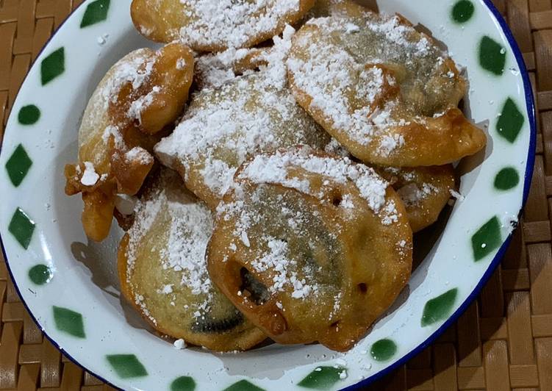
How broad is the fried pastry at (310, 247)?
2.8 inches
